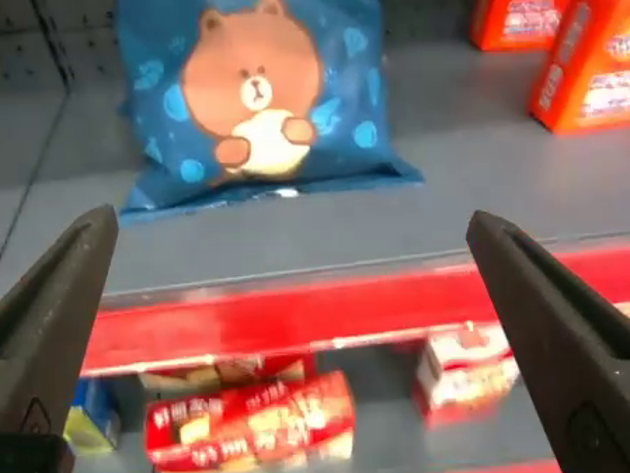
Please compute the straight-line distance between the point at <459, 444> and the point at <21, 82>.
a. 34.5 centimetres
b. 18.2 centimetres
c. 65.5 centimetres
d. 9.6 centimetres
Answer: c.
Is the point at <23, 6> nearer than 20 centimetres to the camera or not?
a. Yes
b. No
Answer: b.
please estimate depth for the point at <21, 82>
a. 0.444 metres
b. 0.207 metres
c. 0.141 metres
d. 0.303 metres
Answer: a.
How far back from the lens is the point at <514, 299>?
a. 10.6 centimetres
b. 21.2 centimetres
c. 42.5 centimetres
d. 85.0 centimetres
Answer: a.
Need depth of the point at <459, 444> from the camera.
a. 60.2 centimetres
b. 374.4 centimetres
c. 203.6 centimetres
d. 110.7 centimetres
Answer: a.
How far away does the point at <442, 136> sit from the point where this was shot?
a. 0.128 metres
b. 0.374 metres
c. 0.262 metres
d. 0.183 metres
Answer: b.
